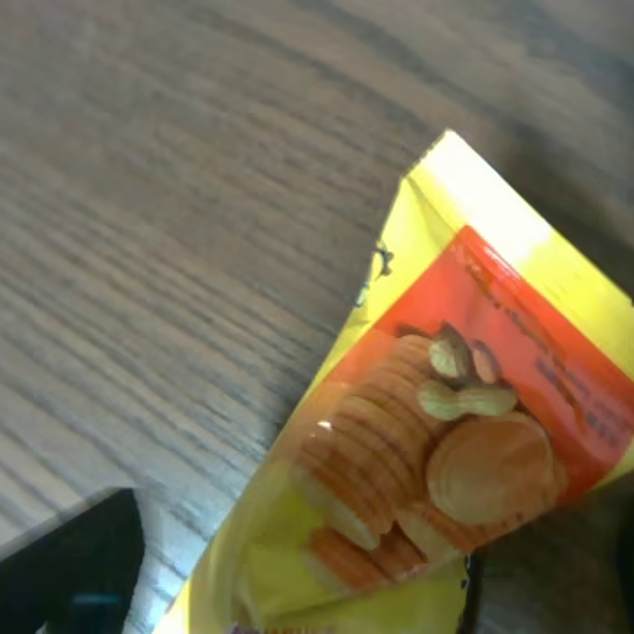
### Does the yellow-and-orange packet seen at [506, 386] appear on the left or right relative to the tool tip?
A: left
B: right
B

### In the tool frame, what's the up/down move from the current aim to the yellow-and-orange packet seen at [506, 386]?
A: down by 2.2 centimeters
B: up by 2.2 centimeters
B

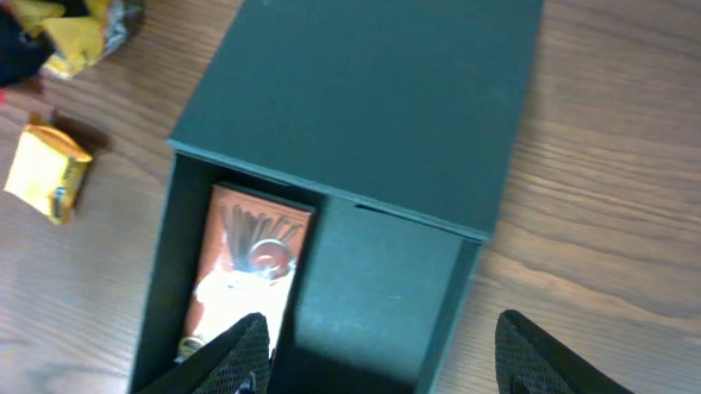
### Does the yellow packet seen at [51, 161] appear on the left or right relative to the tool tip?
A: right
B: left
B

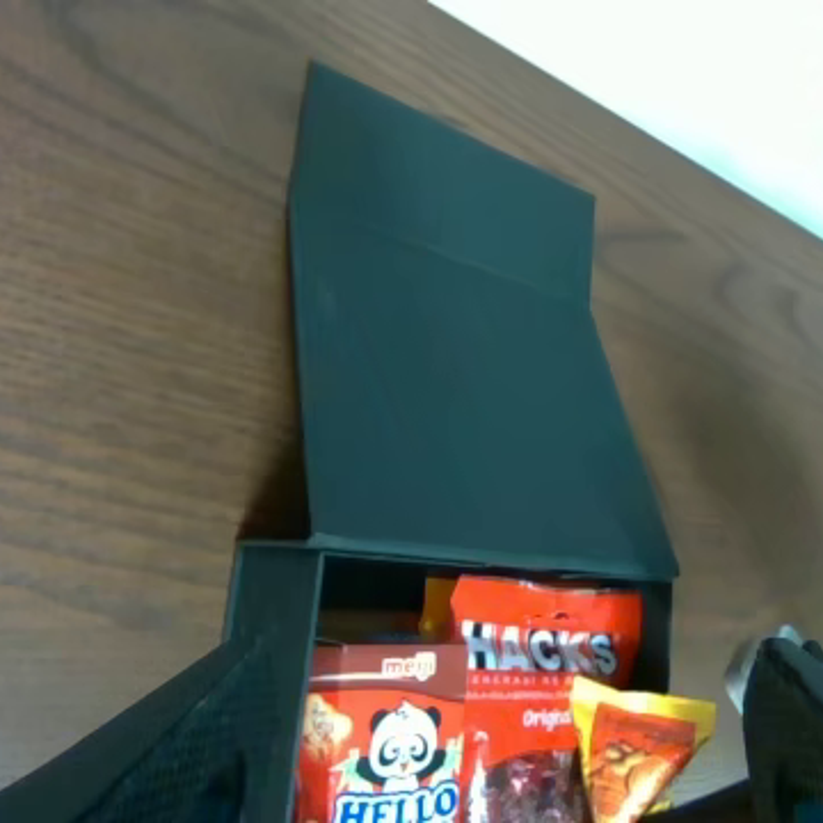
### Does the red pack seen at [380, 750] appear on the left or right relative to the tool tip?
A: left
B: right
A

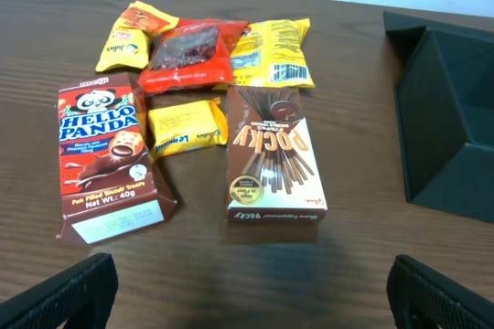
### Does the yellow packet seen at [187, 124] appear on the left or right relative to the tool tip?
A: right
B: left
B

